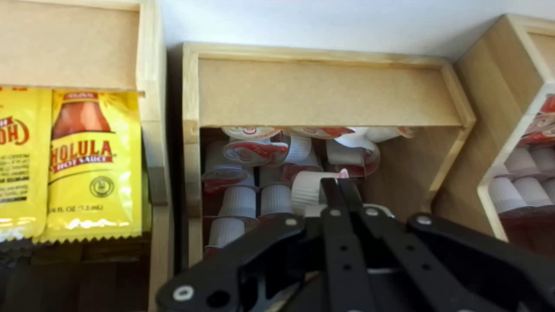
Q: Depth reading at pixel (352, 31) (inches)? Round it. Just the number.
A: 7
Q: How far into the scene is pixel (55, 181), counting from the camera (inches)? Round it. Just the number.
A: 5
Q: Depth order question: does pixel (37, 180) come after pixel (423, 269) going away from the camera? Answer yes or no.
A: Yes
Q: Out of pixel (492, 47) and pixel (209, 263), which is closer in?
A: pixel (209, 263)
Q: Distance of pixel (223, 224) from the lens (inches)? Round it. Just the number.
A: 10
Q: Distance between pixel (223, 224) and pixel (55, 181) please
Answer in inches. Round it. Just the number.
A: 6
